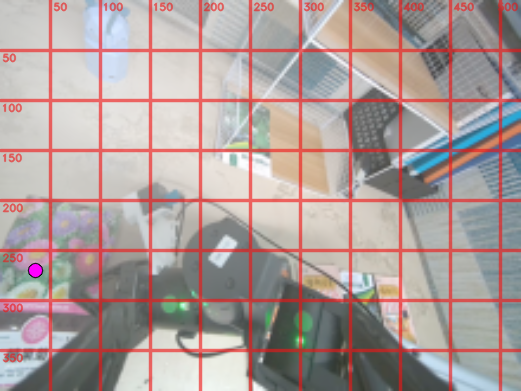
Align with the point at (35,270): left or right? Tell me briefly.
That's left.
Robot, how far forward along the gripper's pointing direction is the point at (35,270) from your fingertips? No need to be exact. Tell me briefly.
Roughly 5 in ahead of the tips.
